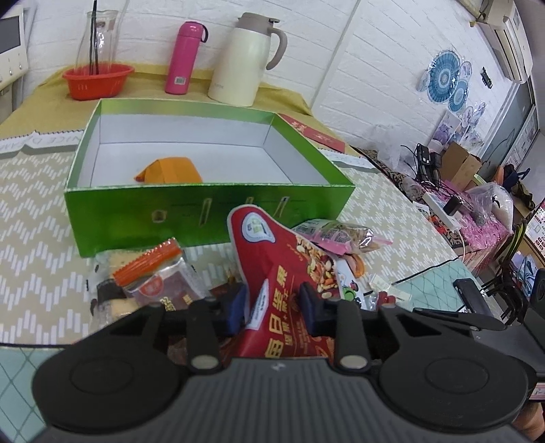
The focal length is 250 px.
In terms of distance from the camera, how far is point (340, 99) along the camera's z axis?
836 millimetres

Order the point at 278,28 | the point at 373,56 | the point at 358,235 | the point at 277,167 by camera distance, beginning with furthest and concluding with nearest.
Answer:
the point at 373,56 → the point at 278,28 → the point at 277,167 → the point at 358,235

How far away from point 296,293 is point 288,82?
2.495 feet

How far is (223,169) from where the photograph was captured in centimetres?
33.0

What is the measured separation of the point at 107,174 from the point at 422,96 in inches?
49.97

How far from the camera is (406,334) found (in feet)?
0.226

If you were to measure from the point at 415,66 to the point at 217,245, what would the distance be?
1128 millimetres

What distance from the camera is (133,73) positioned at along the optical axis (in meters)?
0.492

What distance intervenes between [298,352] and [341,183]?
0.209 metres

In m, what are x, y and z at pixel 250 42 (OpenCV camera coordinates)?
(-0.074, -0.446, 0.493)

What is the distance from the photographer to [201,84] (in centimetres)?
60.4

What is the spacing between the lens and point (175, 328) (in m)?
0.086

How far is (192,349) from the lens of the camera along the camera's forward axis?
64 millimetres

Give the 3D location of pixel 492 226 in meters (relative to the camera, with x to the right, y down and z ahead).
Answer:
(1.261, -0.002, 1.127)

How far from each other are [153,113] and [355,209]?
0.329 metres

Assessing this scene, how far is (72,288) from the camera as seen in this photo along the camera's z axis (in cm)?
13.9

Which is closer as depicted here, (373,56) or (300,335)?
(300,335)

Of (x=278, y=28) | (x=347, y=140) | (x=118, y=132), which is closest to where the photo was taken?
(x=118, y=132)

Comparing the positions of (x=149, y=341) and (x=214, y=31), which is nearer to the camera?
(x=149, y=341)

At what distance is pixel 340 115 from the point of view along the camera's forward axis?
35.01 inches

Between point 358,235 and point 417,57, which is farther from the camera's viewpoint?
point 417,57

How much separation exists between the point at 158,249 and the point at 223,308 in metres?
0.092

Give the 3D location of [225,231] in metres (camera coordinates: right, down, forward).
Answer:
(-0.050, 0.005, 0.224)
